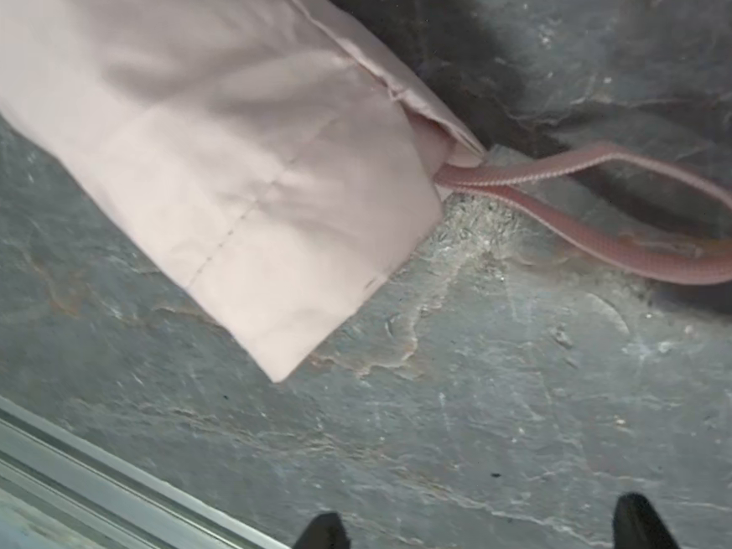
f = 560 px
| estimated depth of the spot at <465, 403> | 16.2 cm |
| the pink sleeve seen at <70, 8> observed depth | 10.5 cm |
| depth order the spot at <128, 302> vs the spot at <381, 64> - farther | The spot at <128, 302> |
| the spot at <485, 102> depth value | 12.2 cm |
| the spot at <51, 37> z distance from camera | 10.8 cm |
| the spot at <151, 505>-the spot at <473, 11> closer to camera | The spot at <473, 11> |
